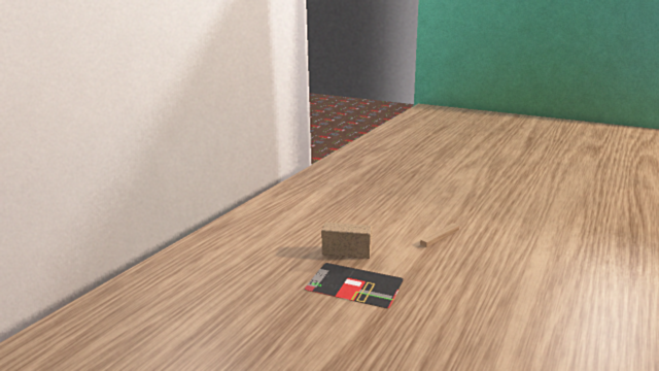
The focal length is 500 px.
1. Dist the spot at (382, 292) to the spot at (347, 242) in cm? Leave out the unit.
8
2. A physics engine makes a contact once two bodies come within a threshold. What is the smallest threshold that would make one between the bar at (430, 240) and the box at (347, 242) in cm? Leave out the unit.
6
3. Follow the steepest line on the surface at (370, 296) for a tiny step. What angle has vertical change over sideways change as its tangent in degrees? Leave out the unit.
0
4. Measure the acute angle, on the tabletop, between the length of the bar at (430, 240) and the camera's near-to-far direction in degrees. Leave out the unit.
49
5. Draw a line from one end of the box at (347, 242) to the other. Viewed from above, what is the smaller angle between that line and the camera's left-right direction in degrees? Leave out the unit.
11
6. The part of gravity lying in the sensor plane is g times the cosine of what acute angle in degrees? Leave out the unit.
22
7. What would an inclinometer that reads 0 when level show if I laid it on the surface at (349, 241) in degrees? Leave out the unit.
90
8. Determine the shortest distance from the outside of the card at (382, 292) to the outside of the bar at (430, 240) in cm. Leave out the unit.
7
